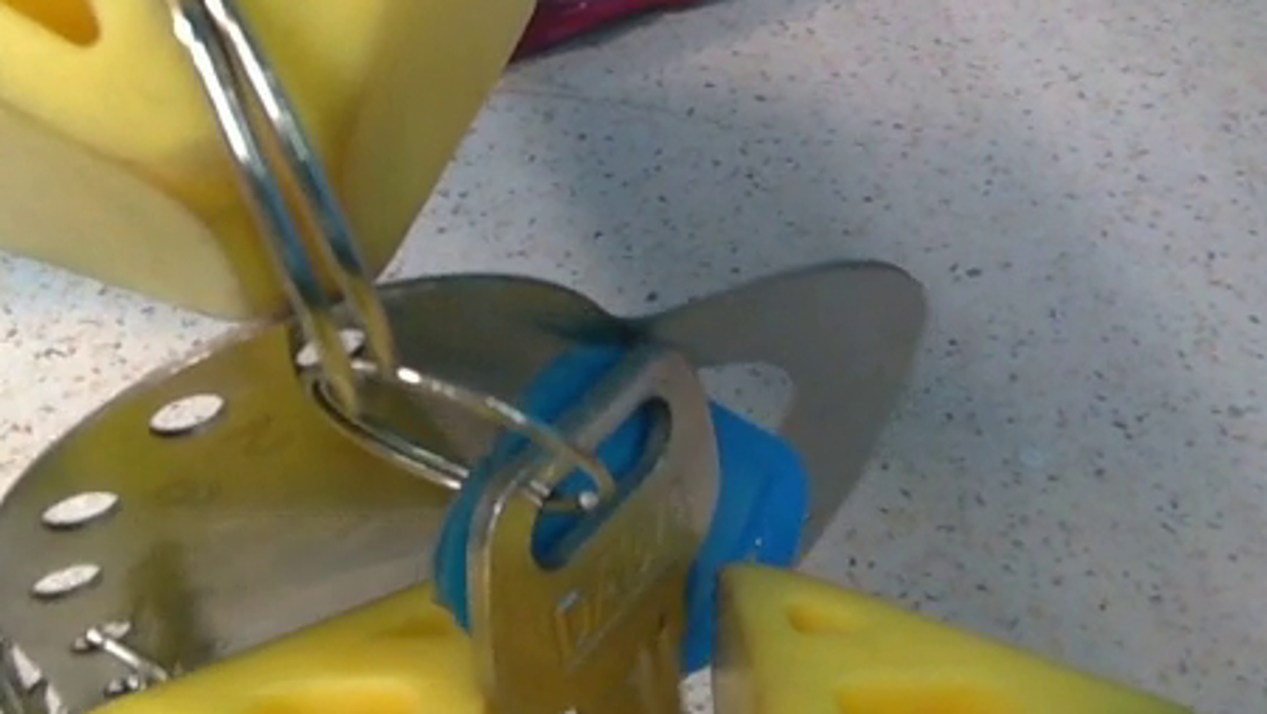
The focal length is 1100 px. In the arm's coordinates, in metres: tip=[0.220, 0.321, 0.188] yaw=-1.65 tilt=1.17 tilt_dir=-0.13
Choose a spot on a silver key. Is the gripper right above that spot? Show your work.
Silver key: at (577, 628)
Spot straight below the gripper: (619, 619)
Error right in the image ≈ -0.004 m
Error up in the image ≈ -0.005 m
Image right, in the arm's axes = (cos(yaw), sin(yaw)) = (cos(-1.65), sin(-1.65)) = (-0.079, -0.997)
Image up, in the arm's axes = (-sin(yaw), cos(yaw)) = (0.997, -0.079)
Move = error right × image right + error up × image up = -0.004 × (-0.079, -0.997) + (-0.005) × (0.997, -0.079) = (-0.005, 0.004) m
New position = tip + move = (0.220, 0.321) + (-0.005, 0.004) = (0.215, 0.325) m
Distance to move = √((-0.005)² + 0.004²) = 0.006 m
Lined up (within 0.02 m)? 0.006 < 0.02, so yes
